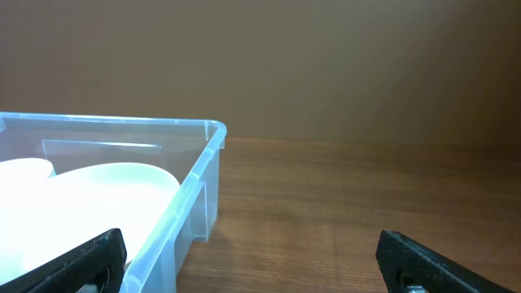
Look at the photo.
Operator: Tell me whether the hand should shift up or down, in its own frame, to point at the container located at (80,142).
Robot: down
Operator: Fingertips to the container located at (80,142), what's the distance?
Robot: approx. 39.3 cm
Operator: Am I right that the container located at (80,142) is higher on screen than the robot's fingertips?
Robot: yes
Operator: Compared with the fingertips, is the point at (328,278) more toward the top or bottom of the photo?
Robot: bottom
